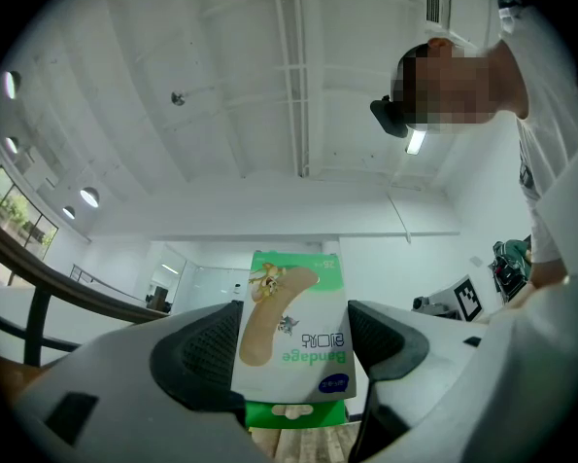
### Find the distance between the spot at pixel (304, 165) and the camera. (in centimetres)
approximately 279.3 centimetres

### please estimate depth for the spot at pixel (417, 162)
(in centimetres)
approximately 232.3 centimetres

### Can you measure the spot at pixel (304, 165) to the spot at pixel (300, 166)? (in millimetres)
approximately 126 millimetres

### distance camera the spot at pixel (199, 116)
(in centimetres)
approximately 219.2 centimetres

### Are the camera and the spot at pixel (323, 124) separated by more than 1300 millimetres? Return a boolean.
true

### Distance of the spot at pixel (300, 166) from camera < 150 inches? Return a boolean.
true

